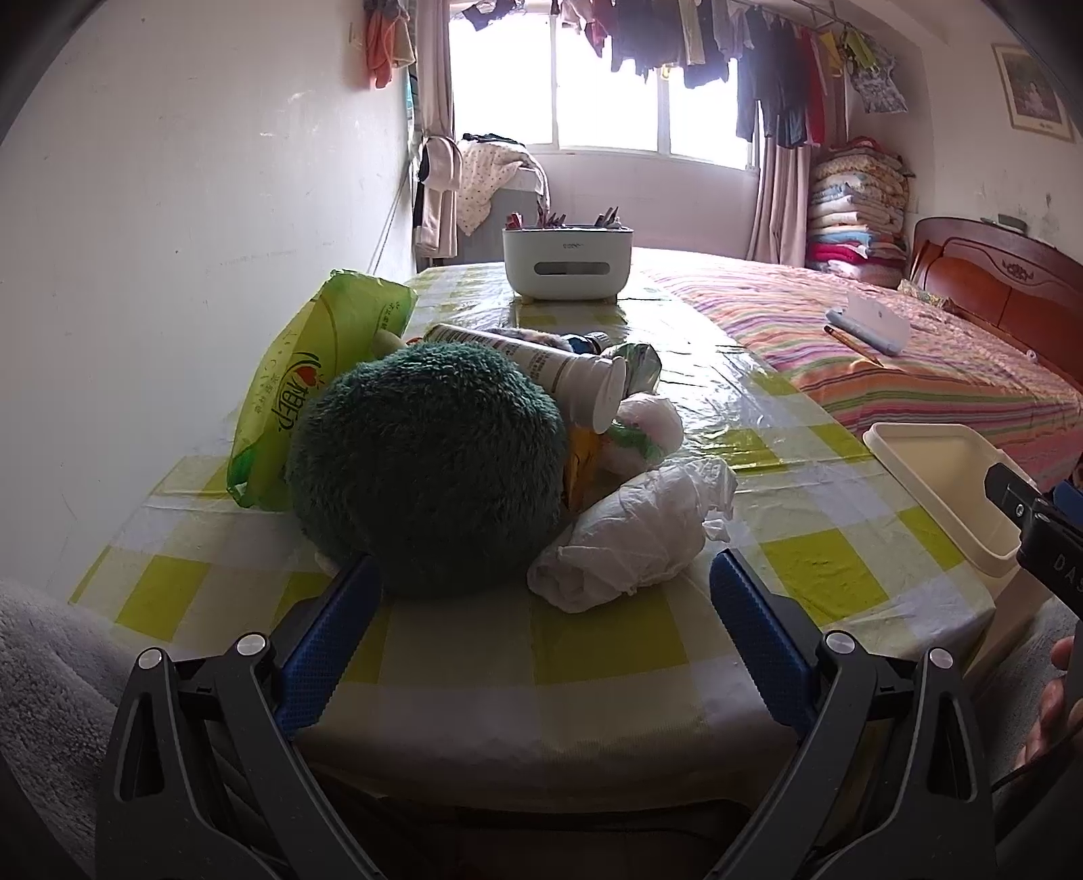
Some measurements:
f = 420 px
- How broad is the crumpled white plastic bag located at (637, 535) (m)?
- 0.043 m.
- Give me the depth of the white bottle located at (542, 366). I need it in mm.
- 175 mm.
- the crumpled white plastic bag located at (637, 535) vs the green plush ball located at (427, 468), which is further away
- The crumpled white plastic bag.
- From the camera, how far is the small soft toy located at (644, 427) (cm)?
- 20.3 cm.
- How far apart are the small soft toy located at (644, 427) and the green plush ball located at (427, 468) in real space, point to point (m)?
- 0.118 m.
